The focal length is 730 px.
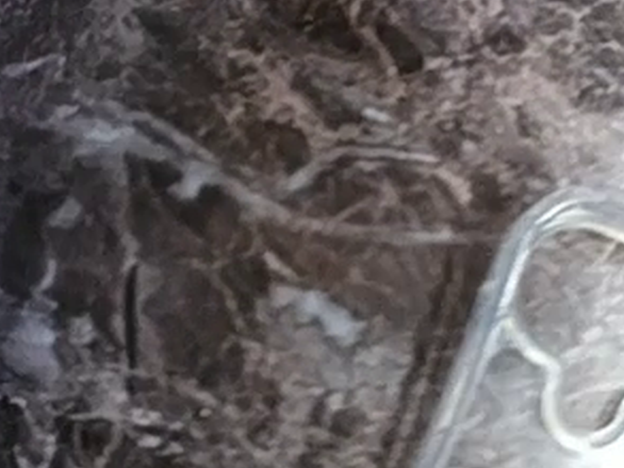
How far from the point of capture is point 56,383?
4.61 inches

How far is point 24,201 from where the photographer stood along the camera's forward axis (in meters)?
0.123

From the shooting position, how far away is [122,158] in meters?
0.124

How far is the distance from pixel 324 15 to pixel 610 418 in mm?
87

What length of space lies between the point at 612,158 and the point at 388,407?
0.059 m

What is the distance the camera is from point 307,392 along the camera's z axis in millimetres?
116

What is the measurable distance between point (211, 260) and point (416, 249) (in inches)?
1.33

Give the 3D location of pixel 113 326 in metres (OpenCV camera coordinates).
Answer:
(-0.033, 0.016, 0.119)

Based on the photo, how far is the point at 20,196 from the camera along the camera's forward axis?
12.4 cm

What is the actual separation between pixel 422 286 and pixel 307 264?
0.019 metres

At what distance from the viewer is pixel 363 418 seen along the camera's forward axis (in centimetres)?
11.5

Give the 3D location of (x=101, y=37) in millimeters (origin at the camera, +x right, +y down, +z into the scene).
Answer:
(-39, -36, 129)

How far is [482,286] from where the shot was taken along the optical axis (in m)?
0.119

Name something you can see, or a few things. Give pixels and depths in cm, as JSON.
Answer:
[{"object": "table", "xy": [173, 239], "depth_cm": 12.1}]

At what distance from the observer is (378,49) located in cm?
12.7
